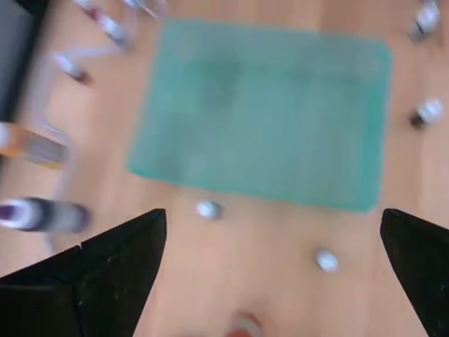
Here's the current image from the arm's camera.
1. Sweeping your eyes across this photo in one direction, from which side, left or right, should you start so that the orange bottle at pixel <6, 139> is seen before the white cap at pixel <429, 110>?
left
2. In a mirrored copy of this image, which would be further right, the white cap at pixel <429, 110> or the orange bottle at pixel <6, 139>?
the orange bottle
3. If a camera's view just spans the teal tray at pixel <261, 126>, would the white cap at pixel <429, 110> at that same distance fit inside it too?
yes
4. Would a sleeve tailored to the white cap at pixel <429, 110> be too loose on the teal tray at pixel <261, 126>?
no
